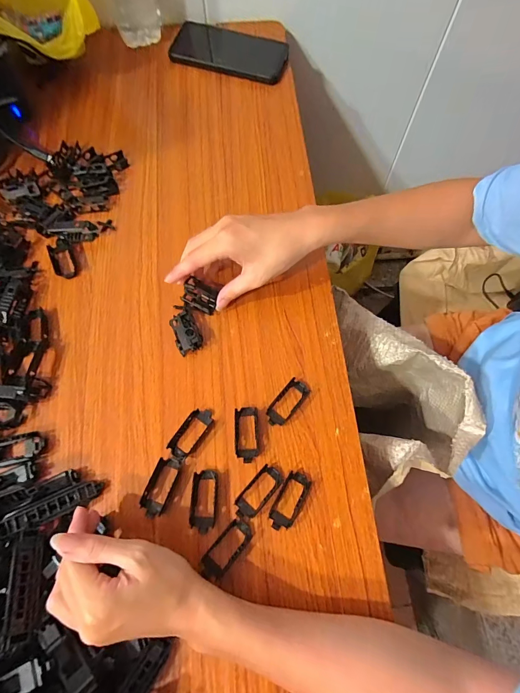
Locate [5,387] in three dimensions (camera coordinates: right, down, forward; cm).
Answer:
(-23.6, 3.9, 32.0)

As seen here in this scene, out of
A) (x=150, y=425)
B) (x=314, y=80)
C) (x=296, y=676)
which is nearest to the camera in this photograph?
(x=296, y=676)

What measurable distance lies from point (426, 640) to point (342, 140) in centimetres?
84.6

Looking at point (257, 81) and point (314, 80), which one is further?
point (314, 80)

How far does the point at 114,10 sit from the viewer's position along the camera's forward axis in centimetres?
50.8

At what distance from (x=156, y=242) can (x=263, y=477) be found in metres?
0.290

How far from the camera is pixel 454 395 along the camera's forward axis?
0.404 m

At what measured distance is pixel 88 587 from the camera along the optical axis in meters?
0.225

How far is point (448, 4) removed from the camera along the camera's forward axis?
16.04 inches

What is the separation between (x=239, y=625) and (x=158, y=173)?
48.3cm

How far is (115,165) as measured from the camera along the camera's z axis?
0.441 metres

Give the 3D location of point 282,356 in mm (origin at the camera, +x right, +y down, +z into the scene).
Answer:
(24, 11, 352)

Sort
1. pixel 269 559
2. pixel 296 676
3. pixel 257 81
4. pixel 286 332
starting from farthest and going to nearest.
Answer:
pixel 257 81, pixel 286 332, pixel 269 559, pixel 296 676

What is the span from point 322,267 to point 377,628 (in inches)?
13.13

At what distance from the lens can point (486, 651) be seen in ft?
2.564

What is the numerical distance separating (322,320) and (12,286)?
325 mm

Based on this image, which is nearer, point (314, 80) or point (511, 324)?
point (511, 324)

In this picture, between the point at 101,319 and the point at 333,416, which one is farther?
the point at 101,319

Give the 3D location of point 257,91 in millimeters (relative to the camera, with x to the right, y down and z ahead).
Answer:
(-4, -373, 507)

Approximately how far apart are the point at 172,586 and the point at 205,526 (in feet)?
0.191

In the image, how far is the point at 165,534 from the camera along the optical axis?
292 millimetres

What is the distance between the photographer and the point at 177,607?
23.4 centimetres

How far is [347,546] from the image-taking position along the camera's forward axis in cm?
29.0
